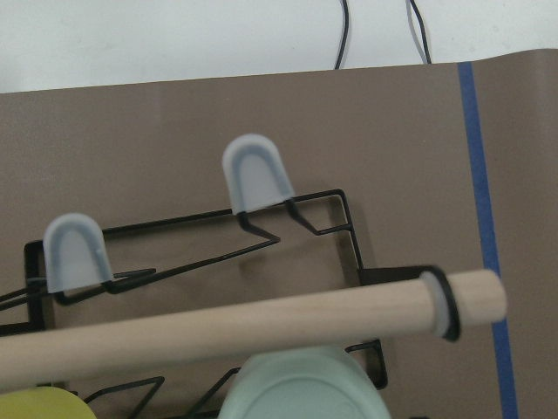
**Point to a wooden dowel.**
x=227, y=328

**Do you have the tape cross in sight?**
No

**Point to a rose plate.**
Can't see any rose plate

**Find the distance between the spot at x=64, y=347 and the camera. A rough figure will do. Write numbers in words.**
Eleven centimetres

